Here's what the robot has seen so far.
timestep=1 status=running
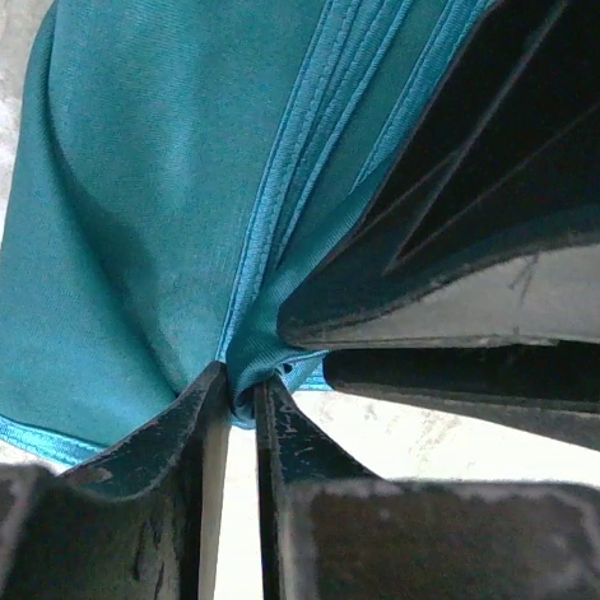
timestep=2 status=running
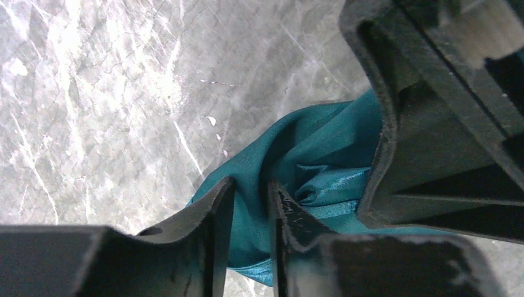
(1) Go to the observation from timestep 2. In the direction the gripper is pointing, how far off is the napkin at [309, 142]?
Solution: Approx. 0.013 m.
